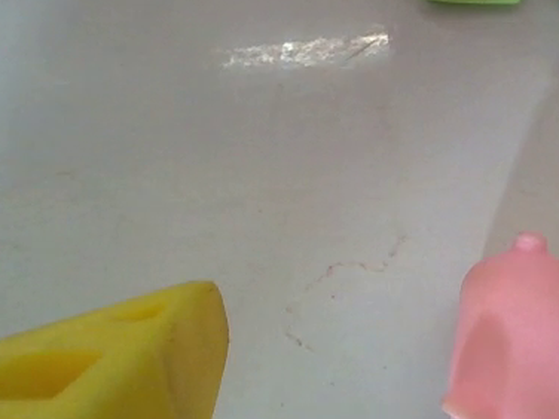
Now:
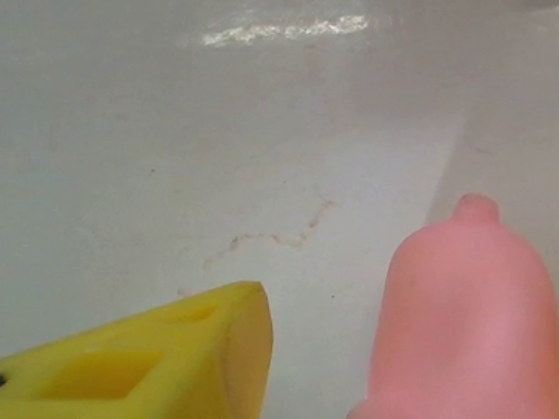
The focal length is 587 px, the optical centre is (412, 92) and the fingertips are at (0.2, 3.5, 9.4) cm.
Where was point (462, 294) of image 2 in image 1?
[522, 309]
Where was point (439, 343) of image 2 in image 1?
[507, 346]
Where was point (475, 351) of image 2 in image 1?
[534, 353]
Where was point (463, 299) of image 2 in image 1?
[523, 313]
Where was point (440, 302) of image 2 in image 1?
[506, 315]
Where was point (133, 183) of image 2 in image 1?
[243, 221]
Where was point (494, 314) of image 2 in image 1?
[548, 325]
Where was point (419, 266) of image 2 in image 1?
[487, 287]
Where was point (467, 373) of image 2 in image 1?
[529, 369]
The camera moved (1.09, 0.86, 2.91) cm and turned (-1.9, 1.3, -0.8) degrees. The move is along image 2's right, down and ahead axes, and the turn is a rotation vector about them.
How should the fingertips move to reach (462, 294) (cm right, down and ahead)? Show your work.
Match in image 1: (522, 309)
Lens distortion: small
Without the rotation = (522, 309) rotated by (1.9, -1.3, 0.8) degrees = (504, 288)
Shift in x = 504 - 462 = 42 px
Pixels from centre = 504 - 412 = 92 px
Depth = (focal length * move right - pixels from centre * move ahead) / shift = (587 * 1.09 - 92 * 2.91) / 42 = (639.83 - 267.72) / 42 = 372.11 / 42 = 8.9 cm
Right of the camera = (x - centre x) * depth / focal length = (462 - 412) * 8.9 / 587 = 0.8 cm
Down from the camera = (y - centre y) * depth / focal length = (294 - 92) * 8.9 / 587 = 3.1 cm
From the fingertips = (right, down, depth) - fingertips = (0.8, 3.1, 8.9) - (0.2, 3.5, 9.4) = (0.6, -0.4, -0.5) cm
Between the fingers? yes
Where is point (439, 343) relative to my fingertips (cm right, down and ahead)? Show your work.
Match in image 1: (507, 346)
Lens distortion: small
Without the rotation = (507, 346) rotated by (1.9, -1.3, 0.8) degrees = (489, 324)
Shift in x = 489 - 439 = 50 px
Pixels from centre = 489 - 412 = 77 px
Depth = (focal length * move right - pixels from centre * move ahead) / shift = (587 * 1.09 - 77 * 2.91) / 50 = (639.83 - 224.07) / 50 = 415.76 / 50 = 8.3 cm
Right of the camera = (x - centre x) * depth / focal length = (439 - 412) * 8.3 / 587 = 0.4 cm
Down from the camera = (y - centre y) * depth / focal length = (343 - 92) * 8.3 / 587 = 3.5 cm
From the fingertips = (right, down, depth) - fingertips = (0.4, 3.5, 8.3) - (0.2, 3.5, 9.4) = (0.2, 0.0, -1.1) cm
Between the fingers? yes
